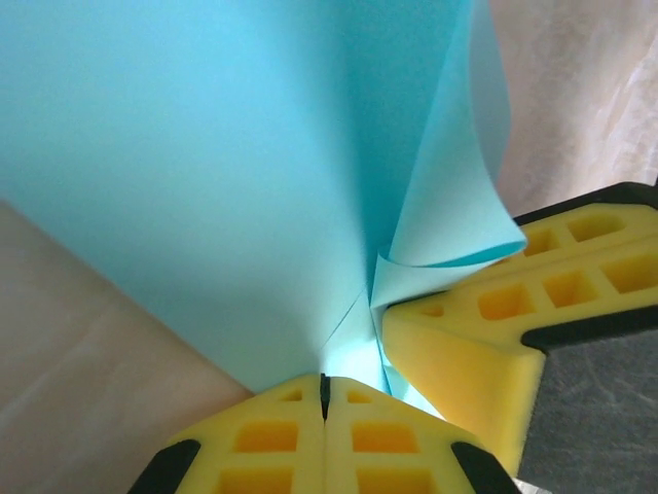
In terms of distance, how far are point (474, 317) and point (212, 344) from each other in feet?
0.172

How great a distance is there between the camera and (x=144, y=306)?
0.064 meters

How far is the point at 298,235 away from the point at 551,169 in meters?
0.115

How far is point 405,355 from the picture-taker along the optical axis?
0.098m

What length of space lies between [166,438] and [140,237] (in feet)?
0.128

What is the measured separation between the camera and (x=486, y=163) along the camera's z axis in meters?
0.117

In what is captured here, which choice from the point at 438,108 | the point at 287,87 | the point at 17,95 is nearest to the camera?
the point at 17,95

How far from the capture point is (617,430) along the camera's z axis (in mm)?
72

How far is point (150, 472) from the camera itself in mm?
55

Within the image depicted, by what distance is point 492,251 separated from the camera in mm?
86

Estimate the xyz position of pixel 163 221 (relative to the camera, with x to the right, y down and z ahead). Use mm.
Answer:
(-24, -4, 62)

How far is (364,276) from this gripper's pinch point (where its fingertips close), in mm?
30

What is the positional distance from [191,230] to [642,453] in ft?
0.292

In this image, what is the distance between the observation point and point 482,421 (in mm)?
81

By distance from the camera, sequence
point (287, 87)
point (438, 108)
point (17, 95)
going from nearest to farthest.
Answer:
point (17, 95) < point (287, 87) < point (438, 108)

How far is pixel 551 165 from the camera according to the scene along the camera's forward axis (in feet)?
0.481

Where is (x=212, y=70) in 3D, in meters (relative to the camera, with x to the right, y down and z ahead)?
(-0.016, -0.027, 0.060)

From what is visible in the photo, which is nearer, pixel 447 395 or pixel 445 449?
pixel 445 449

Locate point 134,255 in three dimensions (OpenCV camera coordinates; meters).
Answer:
(-0.028, 0.001, 0.061)

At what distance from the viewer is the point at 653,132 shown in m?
0.218

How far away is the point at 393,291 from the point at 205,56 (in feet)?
0.206

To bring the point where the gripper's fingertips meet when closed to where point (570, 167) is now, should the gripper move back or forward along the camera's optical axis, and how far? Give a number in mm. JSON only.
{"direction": "forward", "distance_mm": 65}

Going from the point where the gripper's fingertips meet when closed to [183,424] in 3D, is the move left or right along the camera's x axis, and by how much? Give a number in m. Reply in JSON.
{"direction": "left", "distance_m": 0.027}

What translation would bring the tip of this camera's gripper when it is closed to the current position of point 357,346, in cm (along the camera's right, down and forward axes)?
(0.8, -1.0, 0.9)

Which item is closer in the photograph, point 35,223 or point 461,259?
point 35,223
